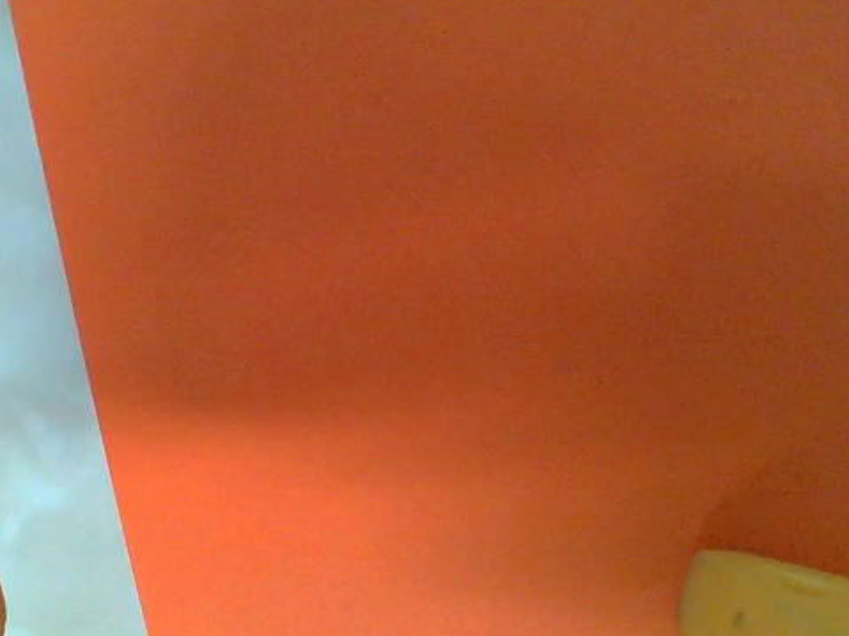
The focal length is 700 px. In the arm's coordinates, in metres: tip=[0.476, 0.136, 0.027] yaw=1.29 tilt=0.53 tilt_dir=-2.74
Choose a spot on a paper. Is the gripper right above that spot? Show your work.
Paper: at (449, 300)
Where the gripper would land: (375, 553)
Gap right in the picture ≈ 0.011 m
Gap up in the picture ≈ 0.038 m
Picture right, in the arm's axes = (cos(yaw), sin(yaw)) = (cos(1.29), sin(1.29)) = (0.277, 0.961)
Picture up, in the arm's axes = (-sin(yaw), cos(yaw)) = (-0.961, 0.277)
Move = gap right * picture right + gap up * picture up = 0.011 * (0.277, 0.961) + 0.038 * (-0.961, 0.277) = (-0.033, 0.021) m
Goal = tip + move = (0.476, 0.136) + (-0.033, 0.021) = (0.443, 0.157) m
Distance to move = sqrt((-0.033)^2 + 0.021^2) = 0.039 m
Lined up (within 0.02 m)? 0.039 >= 0.02, so no
